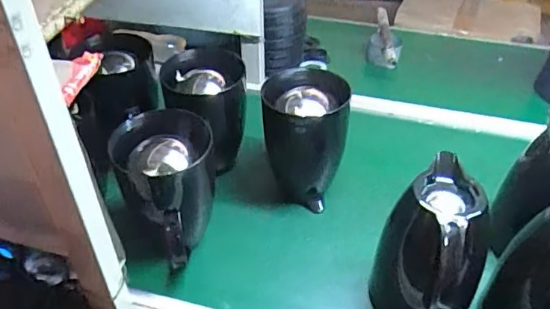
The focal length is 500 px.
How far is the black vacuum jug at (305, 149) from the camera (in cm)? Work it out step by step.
Edge pixels: (308, 67), (294, 203)
Real size ≈ 21.1 cm
Apparent size = sqrt((308 - 294)^2 + (203 - 67)^2) = 137 px
Depth = focal length * real size / apparent size = 500 * 21.1 / 137 = 77.0 cm
